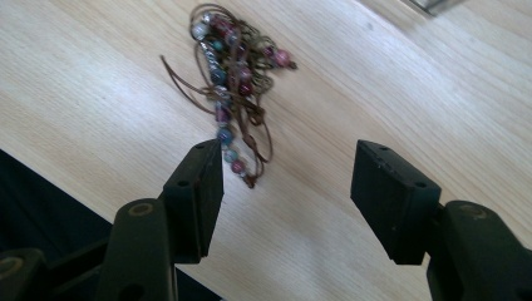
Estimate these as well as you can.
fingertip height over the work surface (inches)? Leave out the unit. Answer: 1.8
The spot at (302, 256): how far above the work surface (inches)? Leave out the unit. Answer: 0.0
